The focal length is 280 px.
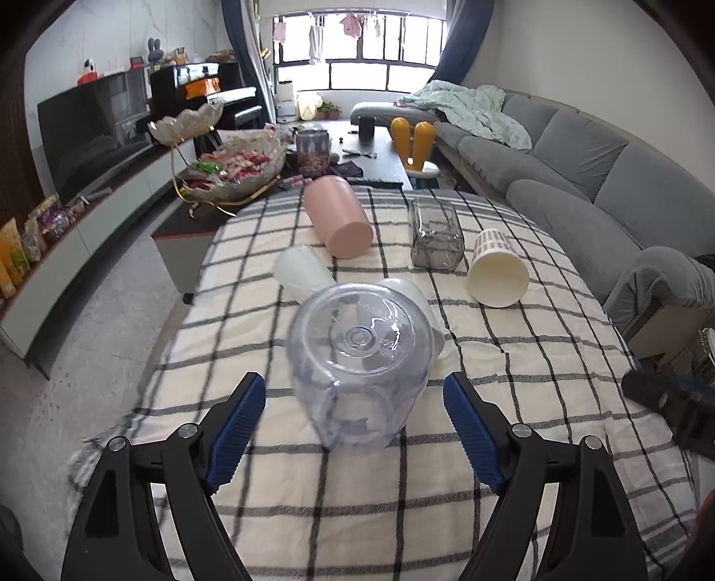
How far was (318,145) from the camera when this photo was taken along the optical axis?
0.705 meters

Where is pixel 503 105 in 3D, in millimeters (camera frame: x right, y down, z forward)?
(1343, -1792, 1721)

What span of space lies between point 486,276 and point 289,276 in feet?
0.685

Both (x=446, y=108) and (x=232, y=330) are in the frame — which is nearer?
(x=232, y=330)

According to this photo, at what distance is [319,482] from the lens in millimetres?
168

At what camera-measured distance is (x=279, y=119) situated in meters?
3.653

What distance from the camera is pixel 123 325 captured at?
85.2 centimetres

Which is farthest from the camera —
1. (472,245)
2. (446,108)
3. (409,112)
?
(409,112)

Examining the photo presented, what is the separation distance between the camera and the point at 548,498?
14.4 cm

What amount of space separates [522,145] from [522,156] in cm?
34.9

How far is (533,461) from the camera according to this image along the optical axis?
5.4cm

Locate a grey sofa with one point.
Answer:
(603, 178)

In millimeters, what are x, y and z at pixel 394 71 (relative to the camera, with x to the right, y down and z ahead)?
(654, -3780, 3243)

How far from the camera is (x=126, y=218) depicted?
1150 mm

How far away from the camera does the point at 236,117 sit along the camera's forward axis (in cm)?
191.3

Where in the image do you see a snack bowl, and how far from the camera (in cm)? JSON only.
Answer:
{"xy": [236, 170], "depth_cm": 57.6}

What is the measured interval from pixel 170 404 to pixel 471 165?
1.632m

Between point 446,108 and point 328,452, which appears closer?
point 328,452

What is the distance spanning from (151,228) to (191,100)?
115.7 centimetres

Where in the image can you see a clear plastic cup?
(357, 367)
